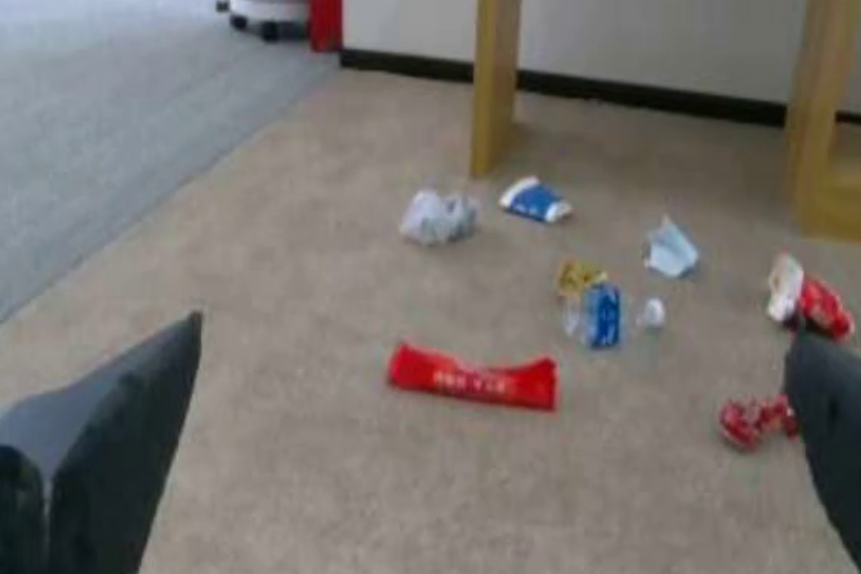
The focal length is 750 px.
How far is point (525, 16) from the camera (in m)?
2.106
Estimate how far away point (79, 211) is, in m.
1.439
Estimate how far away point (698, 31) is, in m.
1.996
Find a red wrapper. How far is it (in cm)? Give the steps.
Position in the image: (418, 370)
Endpoints: (388, 367), (556, 385)
Apparent size = √((556 − 388)² + (385 − 367)²) = 169 px
Actual size ≈ 23.2 cm
Distance from the camera = focal length × actual size / apparent size = 750 × 23.2 / 169 = 103.0 cm
